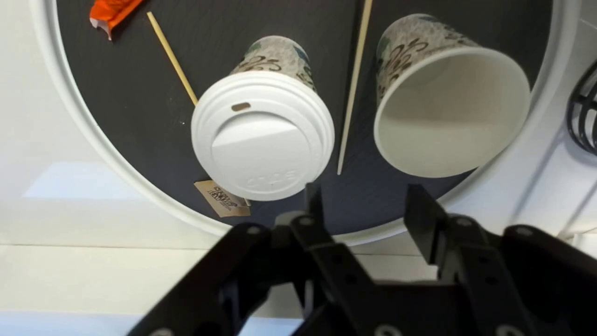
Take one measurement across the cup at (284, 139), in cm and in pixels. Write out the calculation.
Physical size ~ 8.6 cm
Opposite edges: (222, 79), (319, 174)
Size in the image = sqrt((319 - 222)**2 + (174 - 79)**2) = 136 px
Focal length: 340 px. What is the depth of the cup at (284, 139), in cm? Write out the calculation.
Depth = focal length * physical size / size in the image = 340 * 8.6 / 136 = 21.5 cm
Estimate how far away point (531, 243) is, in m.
0.112
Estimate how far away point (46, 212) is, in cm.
47.8
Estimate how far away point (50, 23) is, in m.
0.285
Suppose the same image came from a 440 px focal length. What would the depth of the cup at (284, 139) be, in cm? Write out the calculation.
Depth = focal length * physical size / size in the image = 440 * 8.6 / 136 = 27.8 cm
